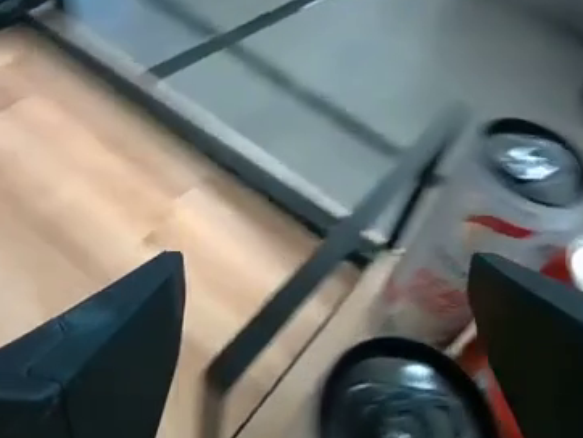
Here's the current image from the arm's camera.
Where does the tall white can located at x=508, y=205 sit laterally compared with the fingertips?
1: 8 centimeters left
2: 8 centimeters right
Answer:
2
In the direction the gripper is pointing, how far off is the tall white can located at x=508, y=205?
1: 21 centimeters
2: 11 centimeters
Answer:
2
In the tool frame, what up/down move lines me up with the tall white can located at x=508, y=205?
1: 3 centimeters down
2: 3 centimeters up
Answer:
1
